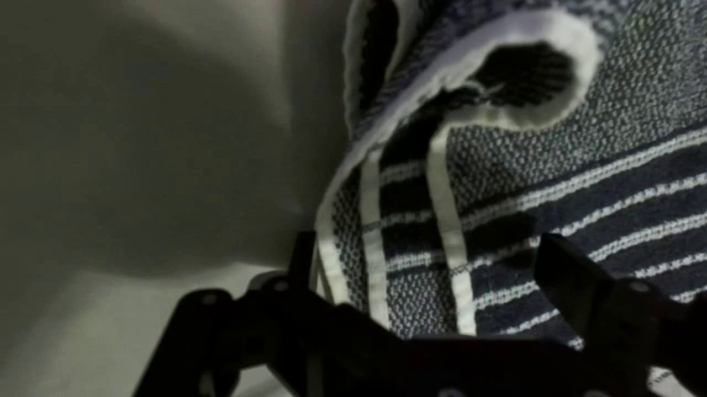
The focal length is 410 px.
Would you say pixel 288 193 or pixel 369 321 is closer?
pixel 369 321

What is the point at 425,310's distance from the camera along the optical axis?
16.9cm

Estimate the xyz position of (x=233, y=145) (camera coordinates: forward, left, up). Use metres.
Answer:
(0.146, 0.044, 0.020)

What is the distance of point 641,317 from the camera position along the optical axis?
0.095 m

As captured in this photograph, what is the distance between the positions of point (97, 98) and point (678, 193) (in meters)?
0.235

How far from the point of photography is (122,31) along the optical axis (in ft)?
0.412

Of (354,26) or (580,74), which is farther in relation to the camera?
(354,26)

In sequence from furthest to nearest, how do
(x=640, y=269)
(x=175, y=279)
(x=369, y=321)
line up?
(x=640, y=269) > (x=175, y=279) > (x=369, y=321)

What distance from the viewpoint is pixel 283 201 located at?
158 mm

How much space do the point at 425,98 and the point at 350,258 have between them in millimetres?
70

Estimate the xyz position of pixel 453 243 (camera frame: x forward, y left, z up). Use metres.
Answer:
(0.157, -0.038, -0.017)

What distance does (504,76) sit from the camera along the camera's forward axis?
12.0 cm

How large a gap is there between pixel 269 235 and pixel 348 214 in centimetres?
3.5

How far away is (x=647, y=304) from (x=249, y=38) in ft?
0.471

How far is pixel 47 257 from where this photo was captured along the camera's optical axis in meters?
0.137

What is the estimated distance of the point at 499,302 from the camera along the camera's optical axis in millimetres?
171

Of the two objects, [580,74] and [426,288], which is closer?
[580,74]

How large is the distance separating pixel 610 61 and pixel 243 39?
135 mm

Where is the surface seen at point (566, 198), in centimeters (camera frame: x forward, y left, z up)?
(16.5, -8.6, 0.1)

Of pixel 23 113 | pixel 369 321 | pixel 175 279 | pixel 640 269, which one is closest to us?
pixel 369 321

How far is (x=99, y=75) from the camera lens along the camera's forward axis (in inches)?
5.00

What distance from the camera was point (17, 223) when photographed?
5.16 inches

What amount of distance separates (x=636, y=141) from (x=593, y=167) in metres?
0.022
